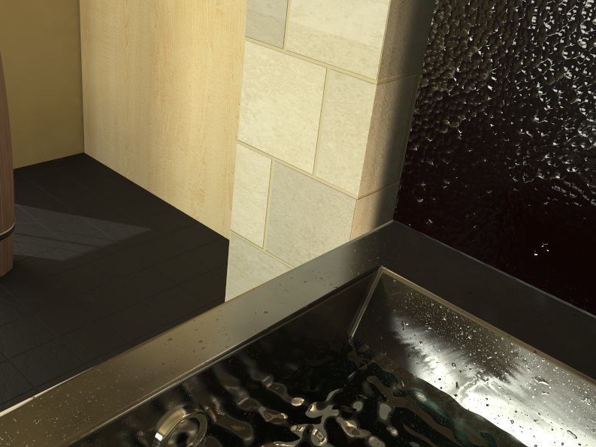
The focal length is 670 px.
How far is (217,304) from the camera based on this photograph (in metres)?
2.29

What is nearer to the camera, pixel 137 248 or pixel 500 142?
pixel 500 142

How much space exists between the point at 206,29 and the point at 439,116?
121cm

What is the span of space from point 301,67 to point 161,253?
110 cm

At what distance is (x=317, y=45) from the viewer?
65.9 inches

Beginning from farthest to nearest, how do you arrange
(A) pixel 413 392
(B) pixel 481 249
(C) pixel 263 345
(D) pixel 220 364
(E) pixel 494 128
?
(B) pixel 481 249, (E) pixel 494 128, (A) pixel 413 392, (C) pixel 263 345, (D) pixel 220 364

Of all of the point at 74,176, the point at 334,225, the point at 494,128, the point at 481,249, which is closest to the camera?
the point at 494,128

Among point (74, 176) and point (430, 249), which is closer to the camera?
point (430, 249)

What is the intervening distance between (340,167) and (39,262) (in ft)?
4.13

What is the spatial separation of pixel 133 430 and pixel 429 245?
659mm

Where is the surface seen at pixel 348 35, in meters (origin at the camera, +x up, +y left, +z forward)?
(0.46, -0.12, 1.60)

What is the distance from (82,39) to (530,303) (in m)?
2.52

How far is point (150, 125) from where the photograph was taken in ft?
9.27

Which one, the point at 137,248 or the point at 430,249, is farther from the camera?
the point at 137,248

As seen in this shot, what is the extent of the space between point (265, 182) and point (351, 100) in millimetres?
422

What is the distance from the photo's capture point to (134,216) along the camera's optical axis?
9.07 ft

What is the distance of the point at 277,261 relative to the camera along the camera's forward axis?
202cm

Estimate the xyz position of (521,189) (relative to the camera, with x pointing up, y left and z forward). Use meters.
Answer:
(0.07, -0.48, 1.43)

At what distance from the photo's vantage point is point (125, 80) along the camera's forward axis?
2.86 m

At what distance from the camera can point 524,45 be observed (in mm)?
1337

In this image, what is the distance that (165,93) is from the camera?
8.84 ft

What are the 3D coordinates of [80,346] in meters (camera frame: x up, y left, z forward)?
(-0.37, 0.66, 2.03)

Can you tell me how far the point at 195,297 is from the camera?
231cm
